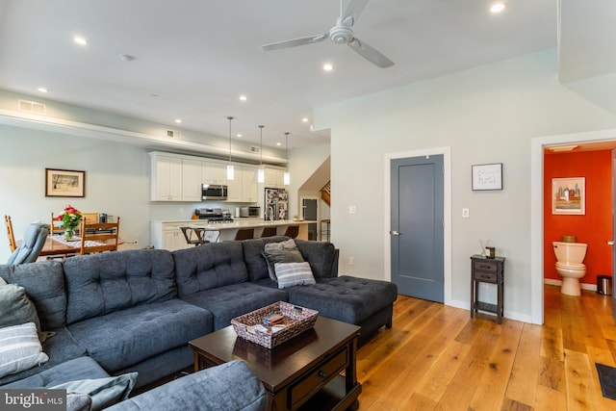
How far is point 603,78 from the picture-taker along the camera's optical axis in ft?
10.3

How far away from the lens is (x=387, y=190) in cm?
461

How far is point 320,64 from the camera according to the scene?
12.3ft

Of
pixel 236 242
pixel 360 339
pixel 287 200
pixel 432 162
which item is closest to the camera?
pixel 360 339

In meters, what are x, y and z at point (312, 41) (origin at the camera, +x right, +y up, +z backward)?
(0.03, 1.26, -2.38)

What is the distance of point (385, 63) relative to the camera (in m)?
2.82

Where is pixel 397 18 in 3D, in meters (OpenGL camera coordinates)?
(0.81, 1.71, -2.83)

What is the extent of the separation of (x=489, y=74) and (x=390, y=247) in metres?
2.57

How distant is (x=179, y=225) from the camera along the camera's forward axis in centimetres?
681

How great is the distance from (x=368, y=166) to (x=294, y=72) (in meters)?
1.78

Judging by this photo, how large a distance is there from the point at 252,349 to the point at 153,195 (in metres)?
5.83

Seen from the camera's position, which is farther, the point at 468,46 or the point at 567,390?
the point at 468,46

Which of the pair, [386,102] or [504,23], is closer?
[504,23]

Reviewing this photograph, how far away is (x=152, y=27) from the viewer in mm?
2957

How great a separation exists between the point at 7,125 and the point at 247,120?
12.7 feet

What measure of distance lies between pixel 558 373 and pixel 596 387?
8.6 inches

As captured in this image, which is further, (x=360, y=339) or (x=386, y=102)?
(x=386, y=102)

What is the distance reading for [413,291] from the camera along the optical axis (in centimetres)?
439

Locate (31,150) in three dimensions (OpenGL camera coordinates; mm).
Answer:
(-4685, 929, -5234)

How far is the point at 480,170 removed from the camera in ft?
12.6

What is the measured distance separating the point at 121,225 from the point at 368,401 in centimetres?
603

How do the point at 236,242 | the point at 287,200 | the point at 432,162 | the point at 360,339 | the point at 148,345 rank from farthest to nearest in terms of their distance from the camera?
1. the point at 287,200
2. the point at 432,162
3. the point at 236,242
4. the point at 360,339
5. the point at 148,345

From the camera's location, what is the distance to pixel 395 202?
14.9 feet
